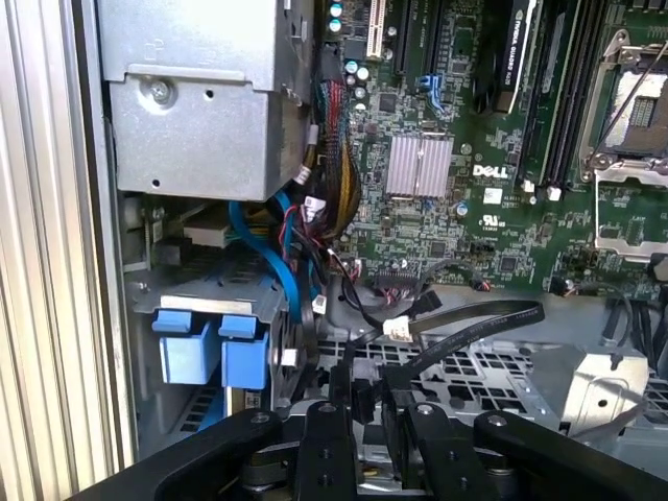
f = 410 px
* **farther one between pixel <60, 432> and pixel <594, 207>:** Pixel <594, 207>
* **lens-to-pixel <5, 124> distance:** 15.0 centimeters
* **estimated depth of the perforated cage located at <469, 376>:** 32.0 centimeters
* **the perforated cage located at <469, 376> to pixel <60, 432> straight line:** 26.7 centimeters
